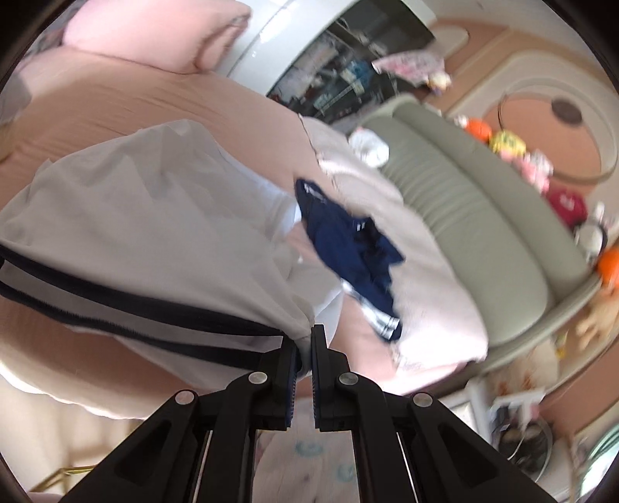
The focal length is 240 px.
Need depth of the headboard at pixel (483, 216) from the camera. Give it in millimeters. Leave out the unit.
664
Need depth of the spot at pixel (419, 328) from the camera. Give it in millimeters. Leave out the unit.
405
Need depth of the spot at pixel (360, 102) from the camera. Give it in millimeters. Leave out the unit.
1686
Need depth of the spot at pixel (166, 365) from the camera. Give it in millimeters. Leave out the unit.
152
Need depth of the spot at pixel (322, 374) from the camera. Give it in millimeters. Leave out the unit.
79
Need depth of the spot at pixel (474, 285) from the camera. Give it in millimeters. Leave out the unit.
631
